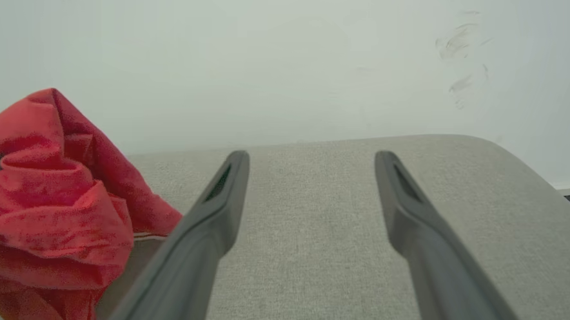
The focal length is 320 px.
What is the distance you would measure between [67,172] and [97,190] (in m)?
0.020

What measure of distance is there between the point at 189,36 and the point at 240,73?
116 mm

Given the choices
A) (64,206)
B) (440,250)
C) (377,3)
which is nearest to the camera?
(440,250)

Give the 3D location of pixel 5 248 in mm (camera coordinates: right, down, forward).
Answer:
(-171, 54, 200)

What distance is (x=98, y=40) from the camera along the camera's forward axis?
0.615 m

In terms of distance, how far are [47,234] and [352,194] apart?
0.937ft

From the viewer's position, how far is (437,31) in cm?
57.9

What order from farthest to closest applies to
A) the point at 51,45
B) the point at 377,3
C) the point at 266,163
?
the point at 51,45, the point at 377,3, the point at 266,163

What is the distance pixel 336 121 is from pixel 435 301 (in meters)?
0.634

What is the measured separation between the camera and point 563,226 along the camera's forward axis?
313 mm

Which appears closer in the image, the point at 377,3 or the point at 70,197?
the point at 70,197

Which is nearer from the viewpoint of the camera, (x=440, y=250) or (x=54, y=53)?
(x=440, y=250)

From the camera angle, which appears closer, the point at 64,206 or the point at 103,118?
the point at 64,206

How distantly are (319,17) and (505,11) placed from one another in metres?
0.360

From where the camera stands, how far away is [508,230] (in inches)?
12.19

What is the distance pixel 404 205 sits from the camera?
0.264 feet

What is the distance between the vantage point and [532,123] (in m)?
0.668

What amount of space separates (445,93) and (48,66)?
0.819 metres

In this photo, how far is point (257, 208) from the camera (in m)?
0.367

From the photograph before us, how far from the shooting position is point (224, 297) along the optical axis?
27.6 centimetres

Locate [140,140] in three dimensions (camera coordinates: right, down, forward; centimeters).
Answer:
(-32.3, -4.5, 72.3)

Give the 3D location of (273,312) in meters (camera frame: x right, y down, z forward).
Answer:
(-0.009, 0.123, 0.260)

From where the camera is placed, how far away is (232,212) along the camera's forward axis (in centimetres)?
9.0
